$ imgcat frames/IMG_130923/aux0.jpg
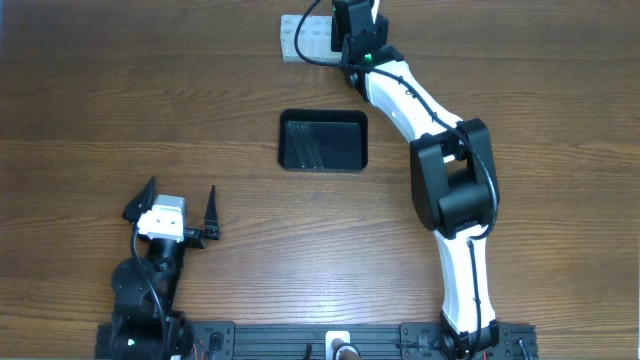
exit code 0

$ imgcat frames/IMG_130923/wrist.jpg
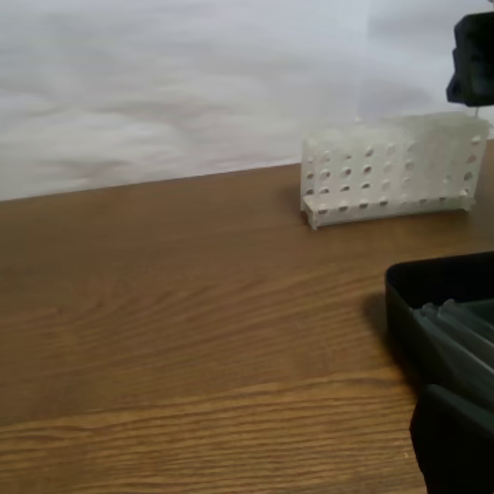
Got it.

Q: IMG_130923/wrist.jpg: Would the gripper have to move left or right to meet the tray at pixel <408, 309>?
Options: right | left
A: right
